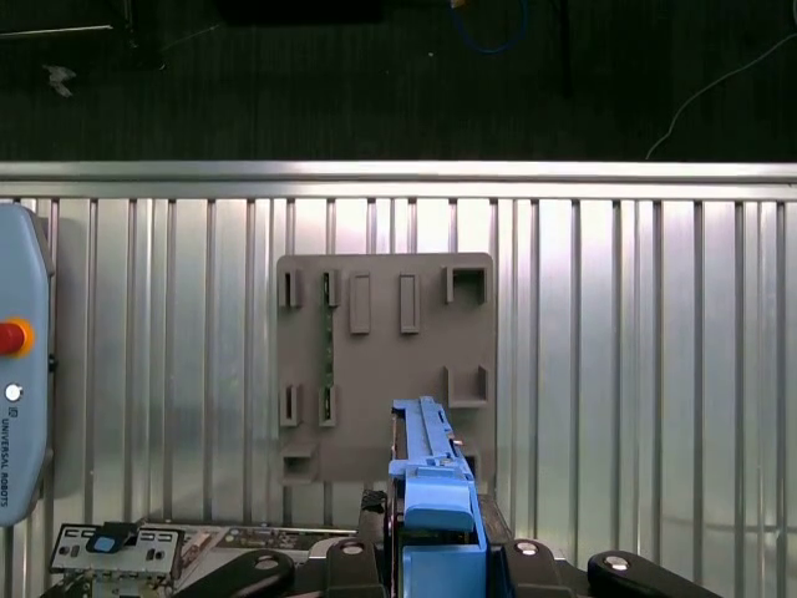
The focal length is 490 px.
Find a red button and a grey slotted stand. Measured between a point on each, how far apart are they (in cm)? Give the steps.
Red button: at (13, 335), depth ≈ 42.4 cm
Grey slotted stand: at (380, 329), depth ≈ 46.6 cm
Gap across the image ≈ 31.9 cm
Depth gap = 46.6 - 42.4 = 4.2 cm
Total distance = √(gap across the image² + depth gap²) = √(31.9² + 4.2²) = 32.2 cm
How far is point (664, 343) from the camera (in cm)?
47.6
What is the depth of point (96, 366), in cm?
48.3
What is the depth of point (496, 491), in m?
0.476
